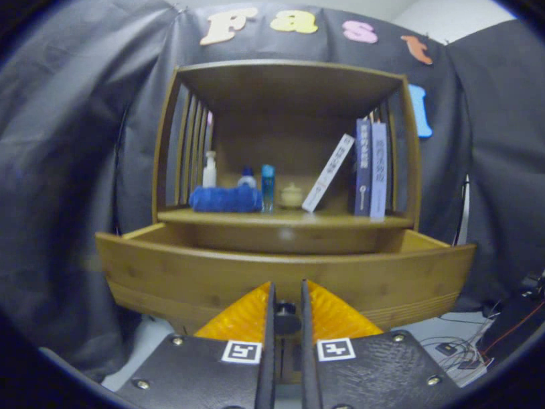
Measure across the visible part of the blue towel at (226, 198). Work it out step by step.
Actual span ≈ 17.2 cm
Edges: (189, 198), (262, 198)
Span in the image = 262 - 189 = 73 px
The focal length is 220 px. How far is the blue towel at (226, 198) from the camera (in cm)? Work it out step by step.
Depth = focal length × actual span / span in the image = 220 × 17.2 / 73 = 51.8 cm
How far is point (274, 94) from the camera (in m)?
0.553
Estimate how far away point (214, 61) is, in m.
0.728
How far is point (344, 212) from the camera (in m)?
0.600
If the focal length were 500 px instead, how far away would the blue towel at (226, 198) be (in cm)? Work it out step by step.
Depth = focal length × actual span / span in the image = 500 × 17.2 / 73 = 117.8 cm
